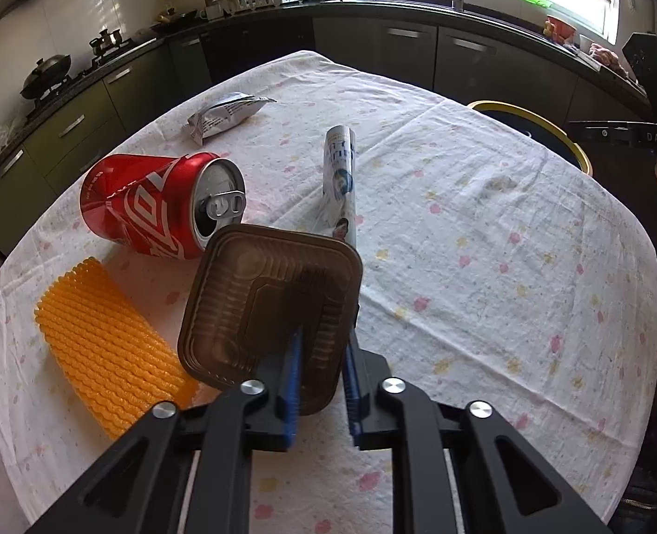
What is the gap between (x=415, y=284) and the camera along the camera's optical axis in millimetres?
149

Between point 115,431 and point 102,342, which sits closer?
point 115,431

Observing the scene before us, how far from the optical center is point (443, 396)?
0.115 metres

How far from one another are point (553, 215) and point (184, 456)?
0.867 ft

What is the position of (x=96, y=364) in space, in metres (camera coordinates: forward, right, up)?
(0.101, -0.114, -0.049)

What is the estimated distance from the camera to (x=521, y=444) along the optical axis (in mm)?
50

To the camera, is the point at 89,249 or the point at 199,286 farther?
the point at 89,249

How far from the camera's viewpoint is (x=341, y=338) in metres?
0.105

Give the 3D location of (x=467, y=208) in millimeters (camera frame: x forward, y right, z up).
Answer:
(177, 96, 39)

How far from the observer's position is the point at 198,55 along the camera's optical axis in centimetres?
94.7

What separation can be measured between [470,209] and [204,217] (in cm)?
16.9

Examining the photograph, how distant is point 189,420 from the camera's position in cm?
6.8

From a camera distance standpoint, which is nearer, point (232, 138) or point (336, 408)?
point (336, 408)

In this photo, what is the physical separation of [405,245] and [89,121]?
1.446 m

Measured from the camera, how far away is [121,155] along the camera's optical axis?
15.3cm

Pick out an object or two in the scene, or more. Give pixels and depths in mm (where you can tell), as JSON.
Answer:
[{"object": "orange mesh sleeve", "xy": [106, 352]}, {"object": "red can", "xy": [152, 204], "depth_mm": 122}, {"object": "crumpled silver wrapper", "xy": [222, 115], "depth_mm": 248}, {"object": "desk", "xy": [482, 259], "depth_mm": 155}, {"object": "brown tray", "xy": [268, 300], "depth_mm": 130}, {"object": "flattened tube", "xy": [340, 181], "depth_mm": 154}]

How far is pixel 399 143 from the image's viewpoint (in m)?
0.224
